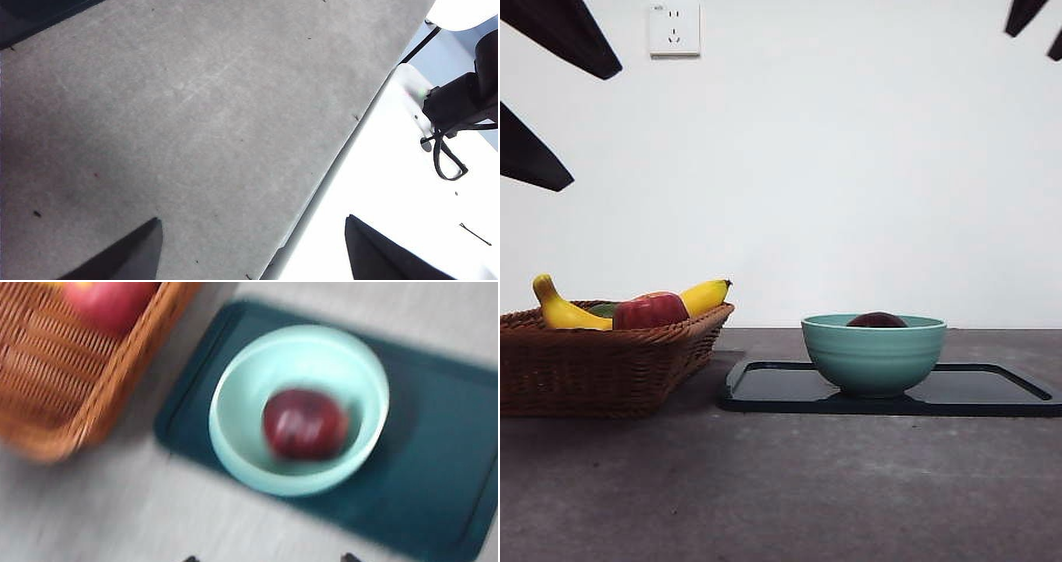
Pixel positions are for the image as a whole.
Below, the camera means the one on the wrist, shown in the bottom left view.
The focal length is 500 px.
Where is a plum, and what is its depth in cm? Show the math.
Position in the image: (303, 424)
Edge pixels: (262, 421), (347, 429)
Apparent size = sqrt((347 - 262)^2 + (429 - 421)^2) = 85 px
True size: about 5.9 cm
Distance = focal length * true size / apparent size = 500 * 5.9 / 85 = 34.7 cm
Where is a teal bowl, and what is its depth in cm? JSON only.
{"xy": [237, 436], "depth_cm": 36.1}
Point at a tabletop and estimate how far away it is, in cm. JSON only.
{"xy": [37, 553], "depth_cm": 40.2}
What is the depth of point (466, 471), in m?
0.35
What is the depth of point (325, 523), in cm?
36.4
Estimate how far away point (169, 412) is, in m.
0.42
